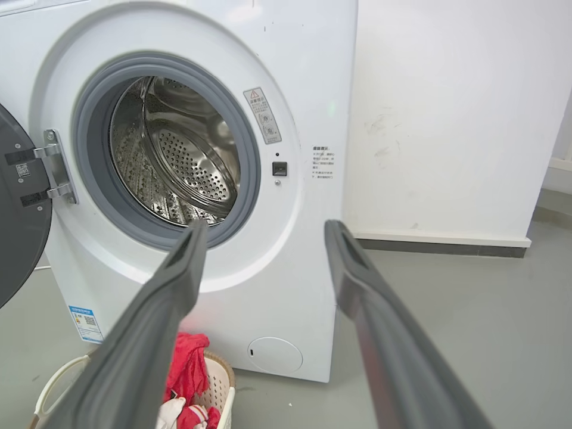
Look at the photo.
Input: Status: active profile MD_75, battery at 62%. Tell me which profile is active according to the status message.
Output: The active profile is MD_75.
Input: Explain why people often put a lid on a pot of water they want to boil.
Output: A lid traps heat and steam, so the water comes to the boil faster.
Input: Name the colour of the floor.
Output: Grey
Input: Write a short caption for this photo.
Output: Gripper facing an open front-loader
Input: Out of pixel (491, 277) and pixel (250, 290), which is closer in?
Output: Pixel (250, 290)
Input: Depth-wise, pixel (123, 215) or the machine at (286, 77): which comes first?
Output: The machine at (286, 77)
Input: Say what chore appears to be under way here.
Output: Doing the laundry
